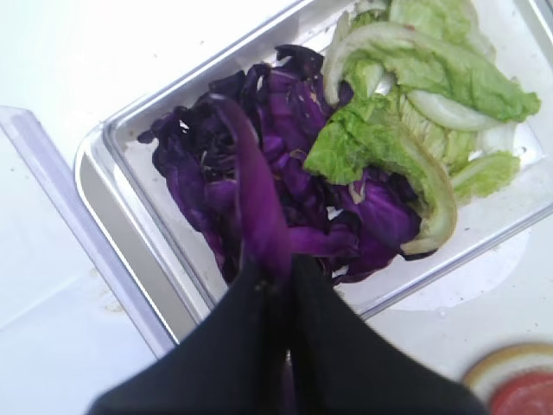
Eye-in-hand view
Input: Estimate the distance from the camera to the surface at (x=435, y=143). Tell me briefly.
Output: 21.4 cm.
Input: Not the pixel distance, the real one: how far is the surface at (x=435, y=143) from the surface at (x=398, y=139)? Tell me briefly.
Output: Just about 2.0 cm.
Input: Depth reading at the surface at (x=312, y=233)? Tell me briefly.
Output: Estimated at 21.8 cm.
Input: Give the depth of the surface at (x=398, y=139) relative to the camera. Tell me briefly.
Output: Close to 21.0 cm.
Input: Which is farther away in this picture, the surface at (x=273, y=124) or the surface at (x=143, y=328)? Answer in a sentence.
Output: I'd go with the surface at (x=143, y=328).
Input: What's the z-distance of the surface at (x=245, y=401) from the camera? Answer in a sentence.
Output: It's about 5.4 cm away.
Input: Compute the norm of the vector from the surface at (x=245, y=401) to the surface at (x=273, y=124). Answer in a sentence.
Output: I'd say 16.4 cm.
